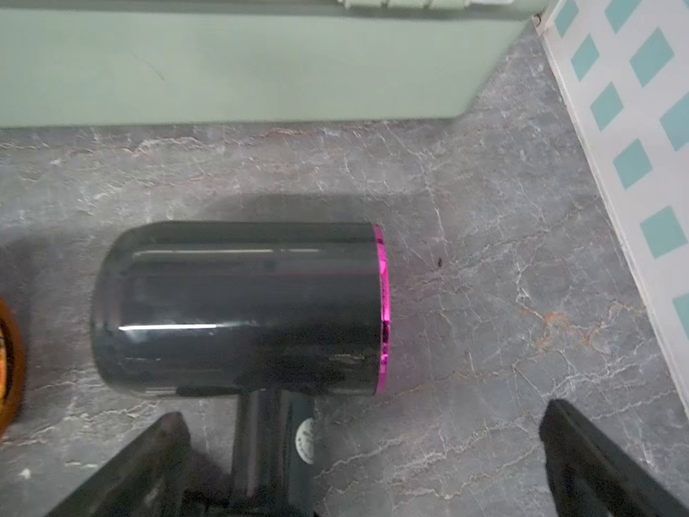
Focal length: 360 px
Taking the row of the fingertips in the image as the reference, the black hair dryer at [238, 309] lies above it.
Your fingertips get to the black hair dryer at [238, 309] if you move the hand 5 centimeters left, 0 centimeters up and 5 centimeters forward.
